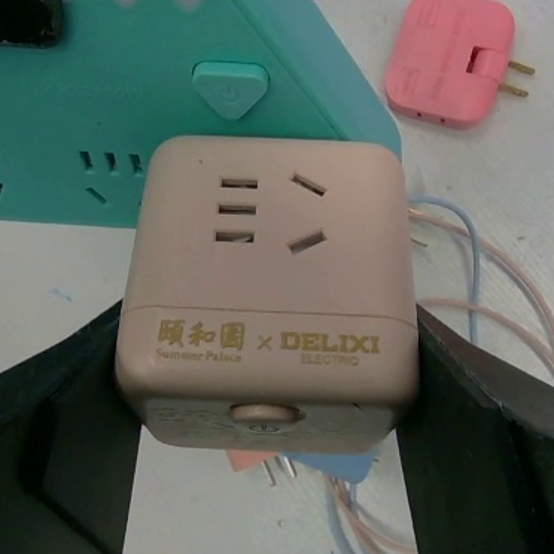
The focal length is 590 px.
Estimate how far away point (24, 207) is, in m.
0.152
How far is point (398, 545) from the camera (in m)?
0.299
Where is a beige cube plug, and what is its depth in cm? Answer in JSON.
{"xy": [268, 337], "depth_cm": 10.2}
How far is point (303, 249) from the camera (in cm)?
11.1
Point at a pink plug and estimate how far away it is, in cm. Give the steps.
Position in the image: (450, 61)
Opposite edges: (396, 44), (507, 72)
Size in pixels = sqrt((507 - 396)^2 + (72 - 44)^2) = 114 px
Real size ≈ 5.8 cm
Distance from the camera = focal length * real size / size in pixels = 590 * 5.8 / 114 = 30.0 cm
